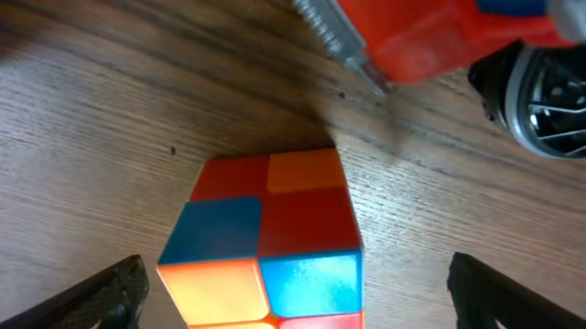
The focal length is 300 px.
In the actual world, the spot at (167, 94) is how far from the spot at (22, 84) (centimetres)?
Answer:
4.7cm
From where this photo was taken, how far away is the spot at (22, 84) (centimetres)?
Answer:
9.7cm
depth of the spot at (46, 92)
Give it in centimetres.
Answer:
9.9cm
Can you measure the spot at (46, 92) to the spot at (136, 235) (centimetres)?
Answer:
6.6cm
